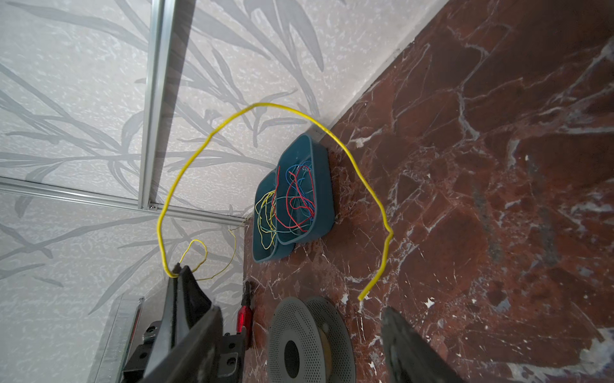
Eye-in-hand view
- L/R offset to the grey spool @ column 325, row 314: right: 6 cm
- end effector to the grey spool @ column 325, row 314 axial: 23 cm
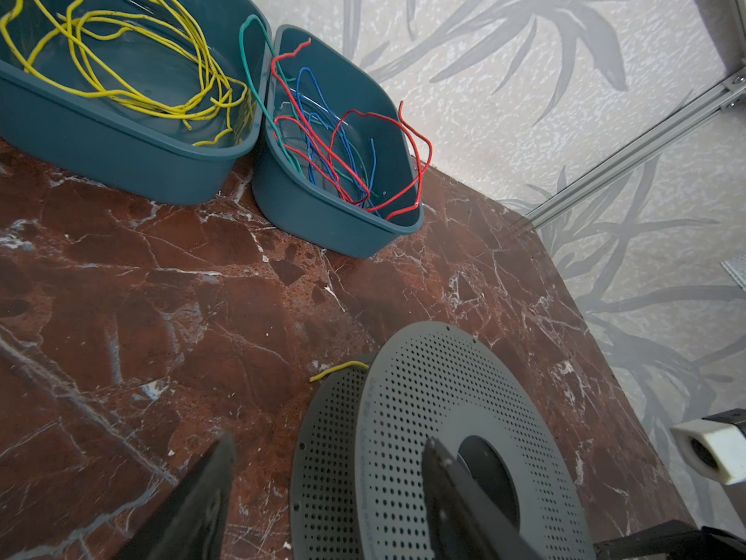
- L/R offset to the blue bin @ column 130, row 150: left: 11 cm
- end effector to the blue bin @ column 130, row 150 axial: 13 cm
